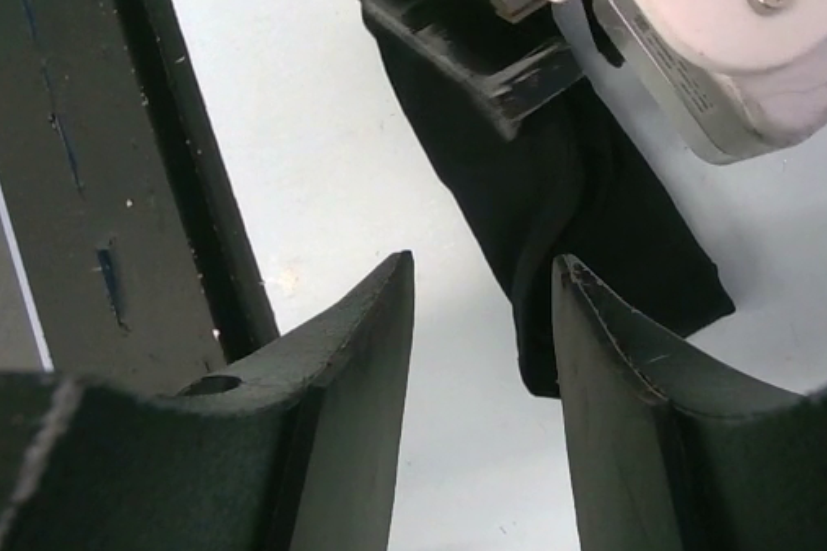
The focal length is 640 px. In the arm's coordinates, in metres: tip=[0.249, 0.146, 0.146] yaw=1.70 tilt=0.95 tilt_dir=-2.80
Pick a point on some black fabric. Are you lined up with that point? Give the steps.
Black fabric: pixel (568, 188)
Spot straight below the gripper: (573, 244)
Offset right in the picture ≈ 0.001 m
Offset up in the picture ≈ 0.024 m
Picture right, in the arm's axes = (cos(yaw), sin(yaw)) = (cos(1.70), sin(1.70)) = (-0.129, 0.992)
Picture up, in the arm's axes = (-sin(yaw), cos(yaw)) = (-0.992, -0.129)
Move = offset right × picture right + offset up × picture up = 0.001 × (-0.129, 0.992) + 0.024 × (-0.992, -0.129) = (-0.024, -0.002) m
Goal = tip + move = (0.249, 0.146) + (-0.024, -0.002) = (0.225, 0.144) m
Distance to move = √((-0.024)² + (-0.002)²) = 0.024 m
Lined up (within 0.02 m)? 0.024 ≥ 0.02, so no
